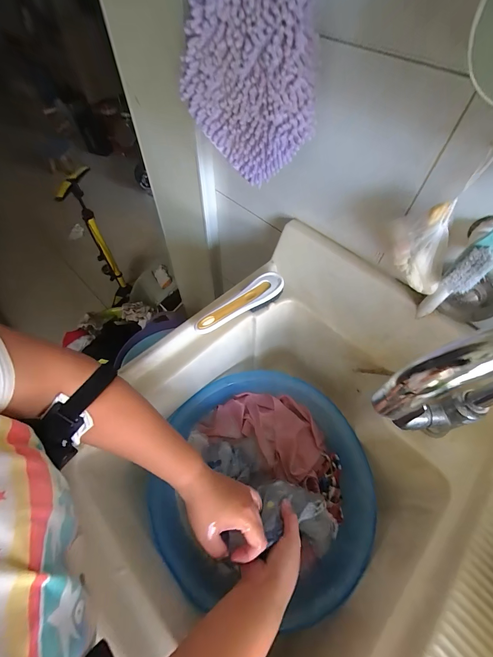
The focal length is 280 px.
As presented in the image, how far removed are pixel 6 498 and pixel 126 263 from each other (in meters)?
1.73

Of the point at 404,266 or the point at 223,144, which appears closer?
the point at 404,266

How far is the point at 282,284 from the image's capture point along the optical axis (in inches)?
20.66

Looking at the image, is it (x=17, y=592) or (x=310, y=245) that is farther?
(x=310, y=245)

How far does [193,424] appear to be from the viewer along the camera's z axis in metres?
0.56

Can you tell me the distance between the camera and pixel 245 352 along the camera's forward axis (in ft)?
1.92

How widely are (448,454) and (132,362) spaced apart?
0.50 meters

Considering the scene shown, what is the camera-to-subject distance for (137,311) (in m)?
1.26

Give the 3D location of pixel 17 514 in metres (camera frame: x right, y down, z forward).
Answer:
(-0.164, 0.133, 0.199)

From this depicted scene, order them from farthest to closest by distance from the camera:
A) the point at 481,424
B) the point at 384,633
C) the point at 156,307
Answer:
the point at 156,307 → the point at 481,424 → the point at 384,633

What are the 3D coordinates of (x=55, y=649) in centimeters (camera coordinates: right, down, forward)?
(-12.8, 21.5, 18.7)

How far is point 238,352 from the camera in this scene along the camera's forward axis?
1.868 feet

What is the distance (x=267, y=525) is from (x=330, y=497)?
172 mm

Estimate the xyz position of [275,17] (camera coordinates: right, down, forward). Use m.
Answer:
(0.030, -0.320, 0.287)

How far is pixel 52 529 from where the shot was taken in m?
0.22

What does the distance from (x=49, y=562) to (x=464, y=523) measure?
0.44 m

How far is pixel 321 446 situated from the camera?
53.7 cm

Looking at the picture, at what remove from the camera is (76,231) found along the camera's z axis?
1.89 metres

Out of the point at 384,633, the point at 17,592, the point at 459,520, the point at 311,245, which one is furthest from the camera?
the point at 311,245

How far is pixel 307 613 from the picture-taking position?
0.38 metres

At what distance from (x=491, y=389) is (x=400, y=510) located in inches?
10.07

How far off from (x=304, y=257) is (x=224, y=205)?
0.29m

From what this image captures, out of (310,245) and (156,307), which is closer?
(310,245)
